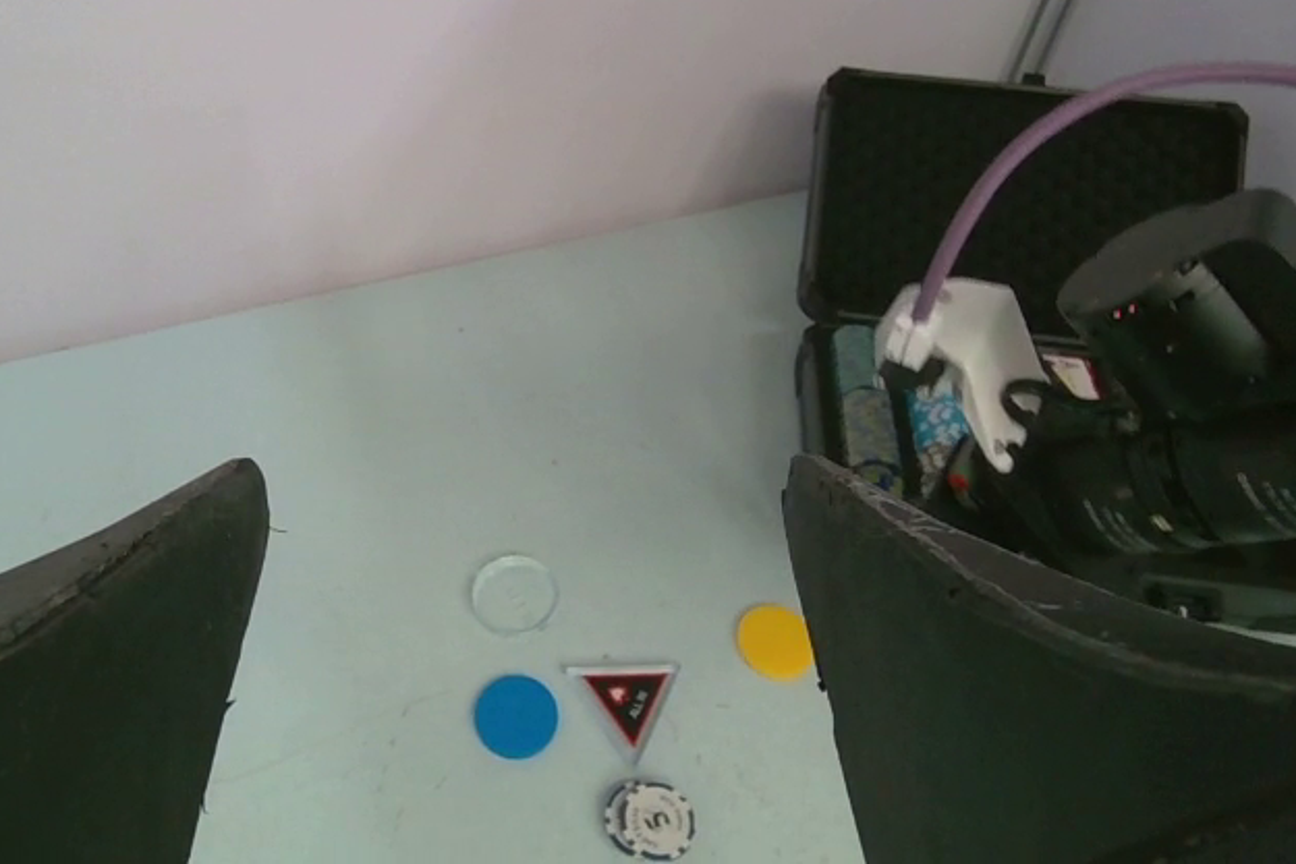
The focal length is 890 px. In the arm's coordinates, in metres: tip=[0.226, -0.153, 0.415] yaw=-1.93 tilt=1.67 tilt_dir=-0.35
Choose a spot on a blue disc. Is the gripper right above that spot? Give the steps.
Blue disc: pixel (513, 707)
Spot straight below the gripper: below the picture
Error right in the picture ≈ 0.000 m
Error up in the picture ≈ 0.143 m
Picture right, in the arm's axes = (cos(yaw), sin(yaw)) = (cos(-1.93), sin(-1.93)) = (-0.352, -0.936)
Picture up, in the arm's axes = (-sin(yaw), cos(yaw)) = (0.936, -0.352)
Move = error right × picture right + error up × picture up = 0.000 × (-0.352, -0.936) + 0.143 × (0.936, -0.352) = (0.134, -0.050) m
Goal = tip + move = (0.226, -0.153) + (0.134, -0.050) = (0.360, -0.203) m
Distance to move = √(0.134² + (-0.050)²) = 0.143 m
Lined up (within 0.02 m)? 0.143 ≥ 0.02, so no
